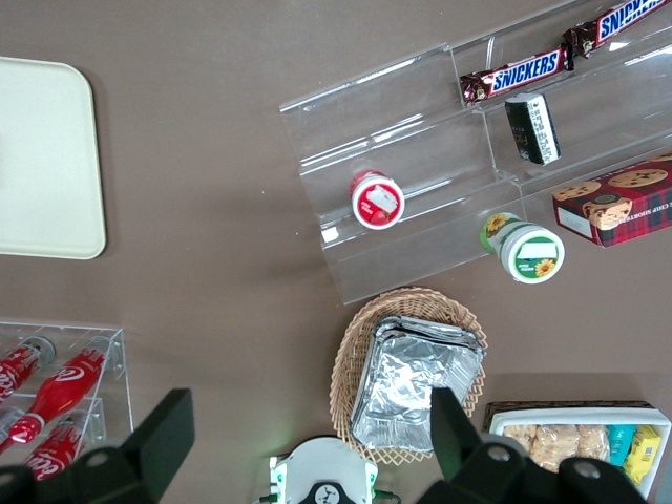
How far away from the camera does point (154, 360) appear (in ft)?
2.14

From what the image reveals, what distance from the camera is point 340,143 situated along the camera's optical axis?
560mm

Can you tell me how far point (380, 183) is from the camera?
1.345 ft

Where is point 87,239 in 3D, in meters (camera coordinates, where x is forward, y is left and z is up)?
(0.586, 0.356, 0.013)

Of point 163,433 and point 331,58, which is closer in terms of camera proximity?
point 163,433

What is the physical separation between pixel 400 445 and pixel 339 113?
479 millimetres

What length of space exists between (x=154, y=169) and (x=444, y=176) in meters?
0.40

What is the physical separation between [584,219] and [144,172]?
53.3 centimetres

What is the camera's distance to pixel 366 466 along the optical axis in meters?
0.70

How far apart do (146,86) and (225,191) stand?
159mm

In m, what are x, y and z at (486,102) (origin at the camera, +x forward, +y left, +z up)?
(0.495, -0.171, 0.174)

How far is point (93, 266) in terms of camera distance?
60.3cm

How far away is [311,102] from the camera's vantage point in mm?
540

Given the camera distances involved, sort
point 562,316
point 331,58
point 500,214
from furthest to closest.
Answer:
point 562,316, point 331,58, point 500,214

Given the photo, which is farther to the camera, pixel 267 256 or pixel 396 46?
pixel 267 256

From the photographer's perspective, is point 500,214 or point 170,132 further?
point 170,132

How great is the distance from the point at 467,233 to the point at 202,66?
0.39 meters

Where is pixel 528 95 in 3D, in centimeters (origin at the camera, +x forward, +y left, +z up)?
(42.8, -19.0, 15.7)

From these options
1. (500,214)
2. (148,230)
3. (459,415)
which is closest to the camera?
(459,415)

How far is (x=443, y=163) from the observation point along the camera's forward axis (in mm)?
579

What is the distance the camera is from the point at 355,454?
0.69 metres

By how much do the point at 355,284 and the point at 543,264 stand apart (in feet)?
0.72

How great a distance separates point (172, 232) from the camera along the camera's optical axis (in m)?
0.59
